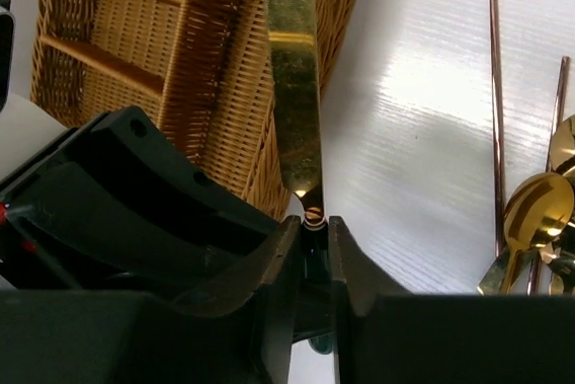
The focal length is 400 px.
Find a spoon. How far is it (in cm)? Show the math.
Location: (540, 207)
Opposite edges: (506, 212), (545, 245)
Size in the image = sqrt((545 - 506)^2 + (245 - 212)^2) = 51 px
Physical size: about 2.8 cm
Distance from the camera = focal length * physical size / size in the image = 400 * 2.8 / 51 = 22.0 cm
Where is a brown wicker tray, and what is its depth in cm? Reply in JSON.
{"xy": [160, 45], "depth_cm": 42.3}
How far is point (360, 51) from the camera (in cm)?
29.5
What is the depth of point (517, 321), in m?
0.032
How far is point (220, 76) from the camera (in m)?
0.369
